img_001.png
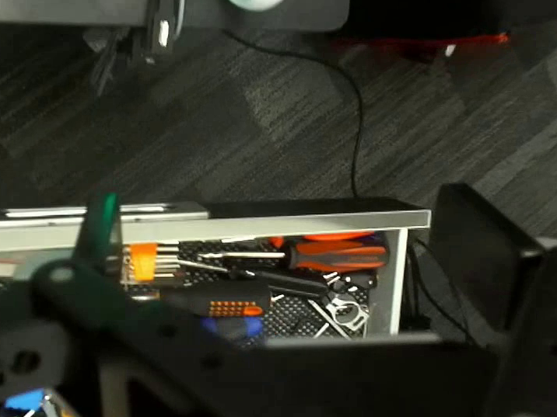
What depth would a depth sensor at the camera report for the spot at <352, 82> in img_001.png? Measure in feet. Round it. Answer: 5 feet
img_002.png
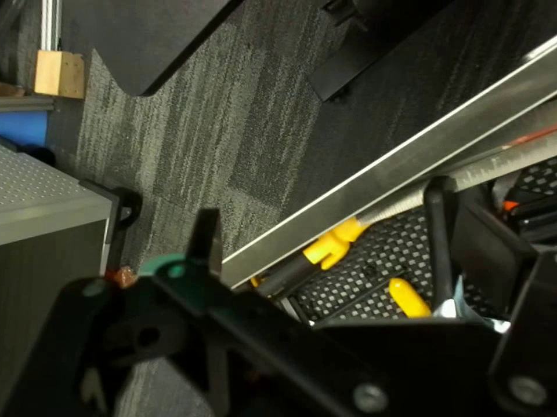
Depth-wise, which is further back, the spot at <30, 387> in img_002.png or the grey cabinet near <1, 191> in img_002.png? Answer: the grey cabinet near <1, 191> in img_002.png
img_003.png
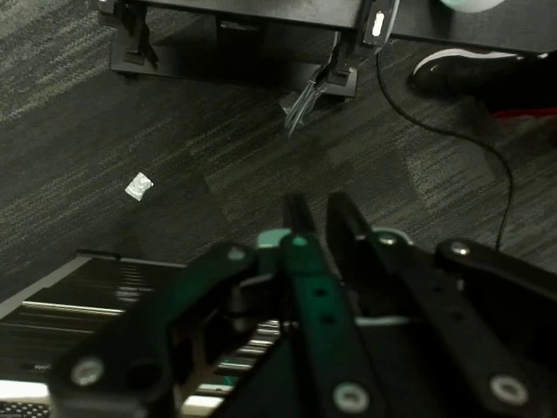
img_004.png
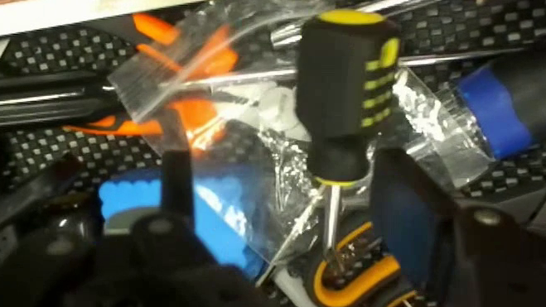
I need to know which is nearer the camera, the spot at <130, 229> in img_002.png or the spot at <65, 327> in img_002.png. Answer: the spot at <65, 327> in img_002.png
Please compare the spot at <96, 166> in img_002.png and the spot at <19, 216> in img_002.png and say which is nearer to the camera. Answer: the spot at <19, 216> in img_002.png
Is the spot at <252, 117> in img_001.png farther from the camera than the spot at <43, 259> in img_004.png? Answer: yes
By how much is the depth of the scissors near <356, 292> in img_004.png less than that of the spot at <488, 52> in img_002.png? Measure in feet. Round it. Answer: 2 feet
